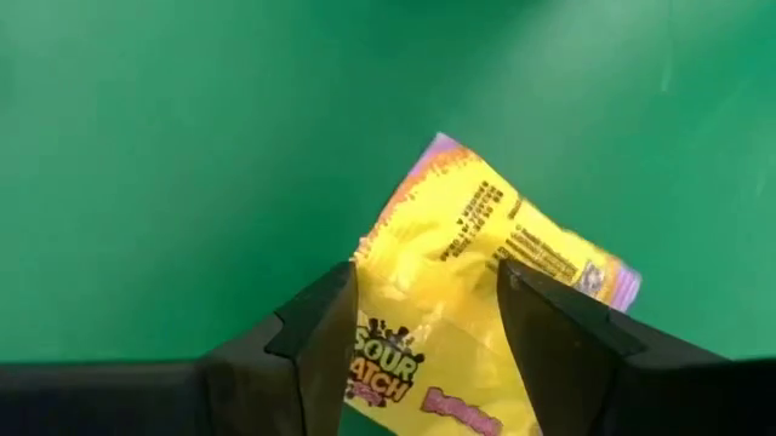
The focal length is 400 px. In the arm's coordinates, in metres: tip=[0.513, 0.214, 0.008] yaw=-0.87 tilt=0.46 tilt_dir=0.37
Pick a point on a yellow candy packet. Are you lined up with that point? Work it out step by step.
Yellow candy packet: at (486, 302)
Going straight down, the gripper lands at: (425, 282)
Error right in the image ≈ 0.015 m
Error up in the image ≈ -0.005 m
Image right, in the arm's axes = (cos(yaw), sin(yaw)) = (cos(-0.87), sin(-0.87)) = (0.645, -0.764)
Image up, in the arm's axes = (-sin(yaw), cos(yaw)) = (0.764, 0.645)
Move = error right * image right + error up * image up = 0.015 * (0.645, -0.764) + (-0.005) * (0.764, 0.645) = (0.006, -0.015) m
Target = tip + move = (0.513, 0.214) + (0.006, -0.015) = (0.519, 0.199) m
Length of the move = sqrt(0.006^2 + (-0.015)^2) = 0.016 m
Lined up (within 0.02 m)? 0.016 < 0.02, so yes
